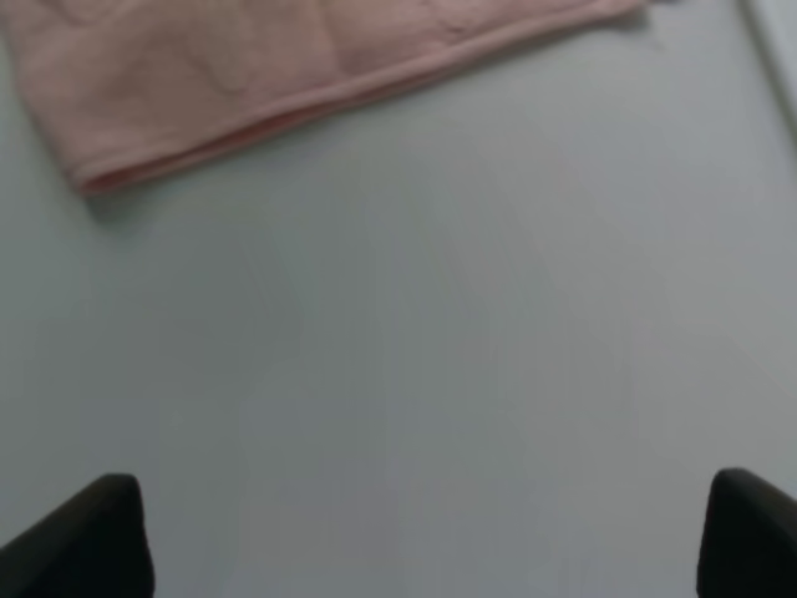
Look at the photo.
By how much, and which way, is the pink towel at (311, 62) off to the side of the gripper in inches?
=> Left: 1.1 inches.
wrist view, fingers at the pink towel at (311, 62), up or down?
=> Up.
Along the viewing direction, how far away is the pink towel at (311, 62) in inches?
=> ~10.7 inches.
